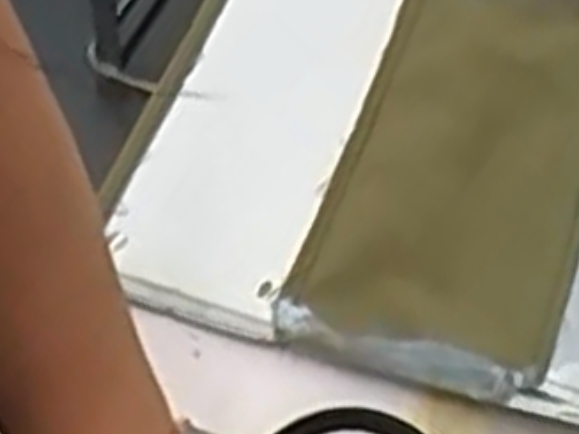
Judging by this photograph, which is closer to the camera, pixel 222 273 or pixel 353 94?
pixel 222 273

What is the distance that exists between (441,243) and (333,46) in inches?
5.84

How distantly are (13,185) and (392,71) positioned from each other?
1.045 feet

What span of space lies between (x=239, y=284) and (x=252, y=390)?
0.06 meters

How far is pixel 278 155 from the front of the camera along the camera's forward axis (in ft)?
2.21

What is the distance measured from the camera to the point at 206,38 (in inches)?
27.27

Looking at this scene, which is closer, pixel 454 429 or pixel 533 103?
pixel 454 429

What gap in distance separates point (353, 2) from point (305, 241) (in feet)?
0.53

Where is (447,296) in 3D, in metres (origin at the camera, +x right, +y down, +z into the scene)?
(0.071, 0.036, 0.609)

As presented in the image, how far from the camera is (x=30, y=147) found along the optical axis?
0.41 m

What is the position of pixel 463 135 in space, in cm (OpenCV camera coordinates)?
(8.6, -4.0, 66.4)

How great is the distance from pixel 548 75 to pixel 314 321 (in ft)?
0.61

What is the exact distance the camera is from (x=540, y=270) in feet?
2.00

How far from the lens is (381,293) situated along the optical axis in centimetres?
61.1

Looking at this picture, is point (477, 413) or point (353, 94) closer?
point (477, 413)

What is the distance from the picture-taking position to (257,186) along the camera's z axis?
66.6 cm

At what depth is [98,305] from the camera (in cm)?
46.5

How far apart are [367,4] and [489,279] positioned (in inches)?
7.59

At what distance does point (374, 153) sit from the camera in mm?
658

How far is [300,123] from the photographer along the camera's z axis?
685 mm

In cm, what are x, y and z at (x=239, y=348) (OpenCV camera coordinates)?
(-2.2, 5.8, 60.7)
